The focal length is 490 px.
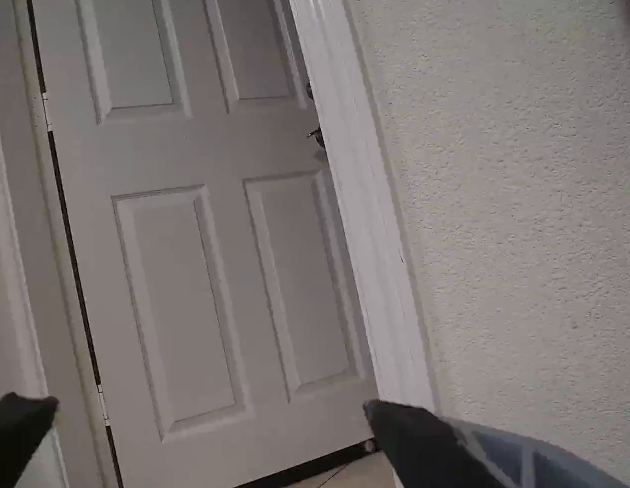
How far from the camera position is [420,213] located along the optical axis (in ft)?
1.61

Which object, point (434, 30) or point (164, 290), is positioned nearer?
point (434, 30)

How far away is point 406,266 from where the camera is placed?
48.6 centimetres

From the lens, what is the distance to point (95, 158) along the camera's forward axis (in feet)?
3.63

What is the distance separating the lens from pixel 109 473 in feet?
3.36

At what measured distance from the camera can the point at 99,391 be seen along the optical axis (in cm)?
103.7

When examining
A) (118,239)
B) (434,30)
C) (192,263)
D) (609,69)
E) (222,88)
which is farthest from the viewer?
(222,88)

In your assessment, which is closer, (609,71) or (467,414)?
(609,71)

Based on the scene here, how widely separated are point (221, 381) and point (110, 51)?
888 millimetres

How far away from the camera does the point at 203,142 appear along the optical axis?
1256 mm

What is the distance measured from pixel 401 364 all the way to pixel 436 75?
0.908 feet

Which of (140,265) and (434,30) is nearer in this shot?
(434,30)

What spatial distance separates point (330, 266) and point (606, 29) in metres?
1.05

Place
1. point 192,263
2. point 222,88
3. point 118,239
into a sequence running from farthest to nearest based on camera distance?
point 222,88 > point 192,263 > point 118,239

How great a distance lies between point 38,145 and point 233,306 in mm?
626

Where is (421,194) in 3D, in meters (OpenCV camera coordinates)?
(0.104, -0.048, 0.490)

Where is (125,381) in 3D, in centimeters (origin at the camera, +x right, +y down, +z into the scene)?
(-43.1, 32.1, 106.2)

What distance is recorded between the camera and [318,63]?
52.9cm

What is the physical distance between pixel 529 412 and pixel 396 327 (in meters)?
0.14

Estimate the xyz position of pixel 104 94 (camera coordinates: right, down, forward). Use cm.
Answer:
(-50.7, -38.1, 114.3)

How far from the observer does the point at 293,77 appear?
1449mm

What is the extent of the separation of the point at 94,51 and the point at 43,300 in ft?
2.10

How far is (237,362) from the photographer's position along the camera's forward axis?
1.21 metres
